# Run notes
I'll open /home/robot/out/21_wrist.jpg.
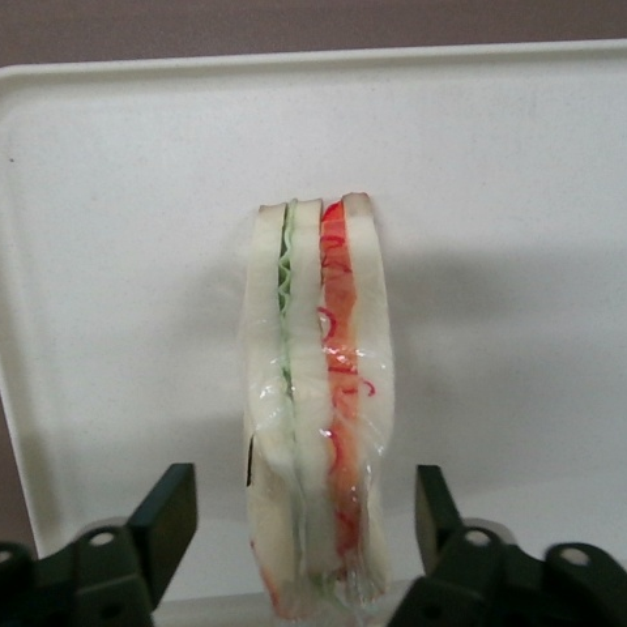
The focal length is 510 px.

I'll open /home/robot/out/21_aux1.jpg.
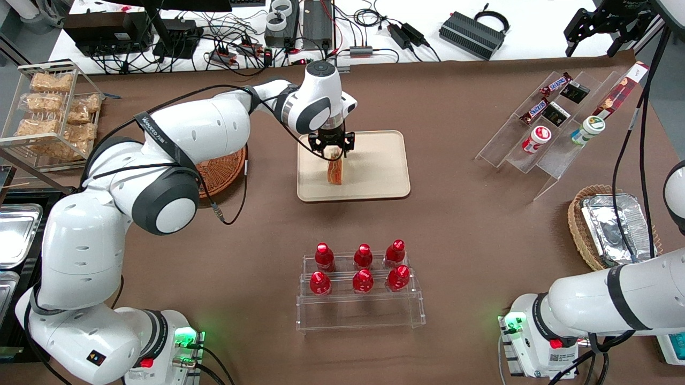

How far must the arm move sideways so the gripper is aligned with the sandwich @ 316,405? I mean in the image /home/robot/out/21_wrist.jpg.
right by 3 millimetres
